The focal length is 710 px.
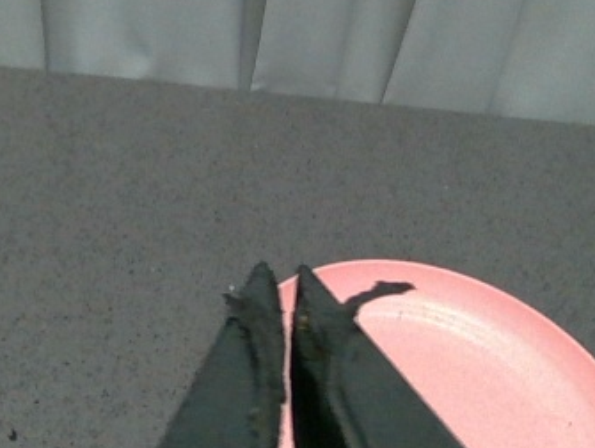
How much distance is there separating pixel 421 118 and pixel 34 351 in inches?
16.89

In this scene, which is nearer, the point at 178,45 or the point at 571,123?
the point at 178,45

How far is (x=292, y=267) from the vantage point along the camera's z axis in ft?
1.64

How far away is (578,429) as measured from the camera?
16.66 inches

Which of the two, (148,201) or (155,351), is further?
(148,201)

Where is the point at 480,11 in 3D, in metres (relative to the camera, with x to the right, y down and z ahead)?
(0.161, -0.189, 0.638)

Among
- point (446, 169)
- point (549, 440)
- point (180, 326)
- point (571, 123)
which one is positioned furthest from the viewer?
point (571, 123)

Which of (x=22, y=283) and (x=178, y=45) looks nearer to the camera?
(x=22, y=283)

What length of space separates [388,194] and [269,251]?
0.13 meters

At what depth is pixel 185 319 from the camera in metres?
0.45

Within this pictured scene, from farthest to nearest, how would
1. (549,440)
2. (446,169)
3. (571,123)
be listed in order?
(571,123) → (446,169) → (549,440)

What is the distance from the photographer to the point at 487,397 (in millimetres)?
433

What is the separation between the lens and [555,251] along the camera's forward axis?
563mm

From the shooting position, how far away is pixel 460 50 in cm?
66.4

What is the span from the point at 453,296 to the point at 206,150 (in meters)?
0.24

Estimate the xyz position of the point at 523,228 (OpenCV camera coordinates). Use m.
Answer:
(0.173, 0.002, 0.579)

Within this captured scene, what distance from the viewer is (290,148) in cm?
61.7

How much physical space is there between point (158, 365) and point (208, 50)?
0.35 meters

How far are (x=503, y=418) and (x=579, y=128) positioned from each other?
0.39 m

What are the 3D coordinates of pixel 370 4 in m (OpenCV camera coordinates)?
(0.066, -0.200, 0.643)

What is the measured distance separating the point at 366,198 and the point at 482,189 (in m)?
0.10

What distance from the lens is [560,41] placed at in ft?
2.20

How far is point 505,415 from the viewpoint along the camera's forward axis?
425mm
